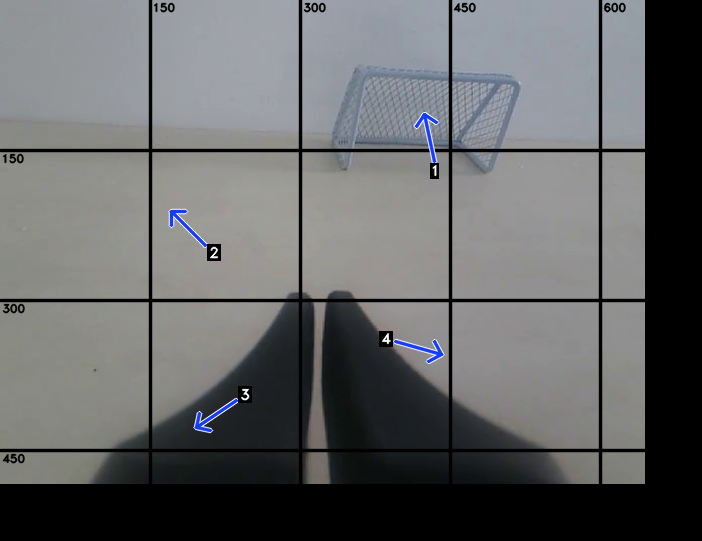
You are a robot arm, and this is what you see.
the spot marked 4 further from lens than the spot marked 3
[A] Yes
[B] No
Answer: A
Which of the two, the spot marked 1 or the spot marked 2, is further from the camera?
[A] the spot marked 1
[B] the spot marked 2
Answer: A
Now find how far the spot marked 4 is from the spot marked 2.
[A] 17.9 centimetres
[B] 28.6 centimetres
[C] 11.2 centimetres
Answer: B
